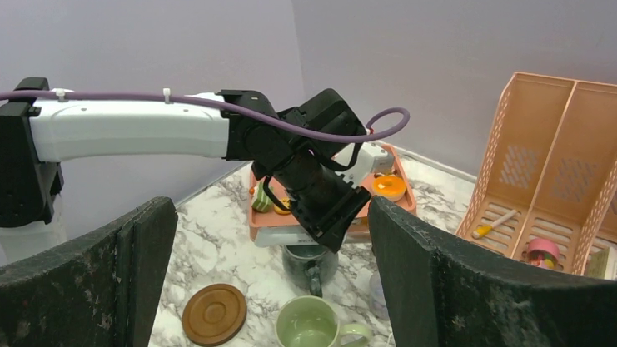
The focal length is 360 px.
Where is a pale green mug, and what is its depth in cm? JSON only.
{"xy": [310, 330], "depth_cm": 53.7}
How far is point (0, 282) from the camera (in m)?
0.06
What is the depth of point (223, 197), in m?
0.86
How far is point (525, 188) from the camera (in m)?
0.66
